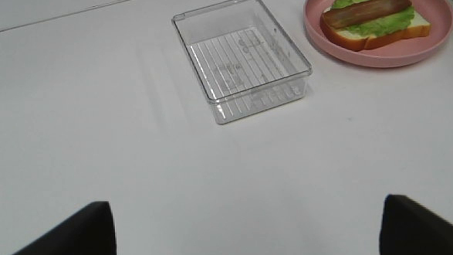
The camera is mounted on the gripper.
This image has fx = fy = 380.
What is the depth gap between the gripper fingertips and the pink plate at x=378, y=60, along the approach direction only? Approximately 15.4 in.
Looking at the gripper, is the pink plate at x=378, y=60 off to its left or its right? Right.
